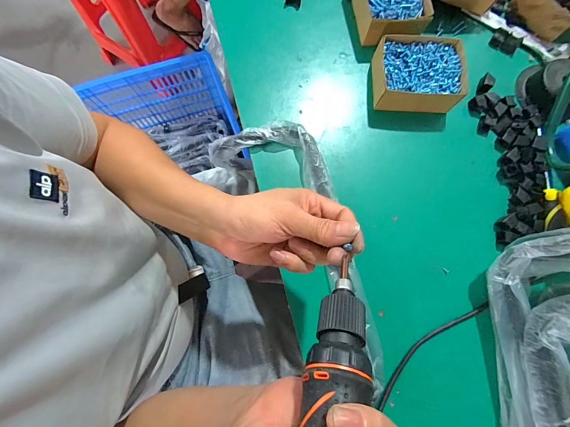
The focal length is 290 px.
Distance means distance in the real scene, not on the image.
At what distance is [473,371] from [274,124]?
47.5 cm

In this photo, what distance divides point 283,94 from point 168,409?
448mm

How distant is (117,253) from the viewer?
0.909ft

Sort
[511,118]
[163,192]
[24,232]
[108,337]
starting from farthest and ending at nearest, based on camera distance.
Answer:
[511,118] > [163,192] > [108,337] > [24,232]

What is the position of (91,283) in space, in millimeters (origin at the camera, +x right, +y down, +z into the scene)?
(-169, 61, 249)

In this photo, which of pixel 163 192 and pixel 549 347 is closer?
pixel 163 192

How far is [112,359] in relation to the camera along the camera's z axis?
0.849 feet

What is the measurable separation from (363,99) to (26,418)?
1.726 ft

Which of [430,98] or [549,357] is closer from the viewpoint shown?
[549,357]

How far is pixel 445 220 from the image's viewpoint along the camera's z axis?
0.439 metres

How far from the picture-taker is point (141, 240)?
31.6 cm

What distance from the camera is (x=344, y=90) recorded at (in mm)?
475

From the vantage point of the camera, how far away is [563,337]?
1.089 feet

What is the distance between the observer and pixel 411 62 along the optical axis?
45.1cm

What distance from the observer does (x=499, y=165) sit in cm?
45.8

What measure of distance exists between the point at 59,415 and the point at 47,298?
0.276ft

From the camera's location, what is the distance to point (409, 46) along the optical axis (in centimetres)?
44.6

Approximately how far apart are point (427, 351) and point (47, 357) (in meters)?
0.435

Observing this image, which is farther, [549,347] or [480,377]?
[480,377]

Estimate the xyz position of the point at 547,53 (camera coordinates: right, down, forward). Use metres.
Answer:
(0.443, -0.270, 0.481)

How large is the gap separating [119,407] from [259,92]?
1.474ft

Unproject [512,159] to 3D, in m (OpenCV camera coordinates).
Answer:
(0.351, -0.084, 0.439)

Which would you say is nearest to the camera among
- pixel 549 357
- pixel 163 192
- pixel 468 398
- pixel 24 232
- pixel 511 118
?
pixel 24 232
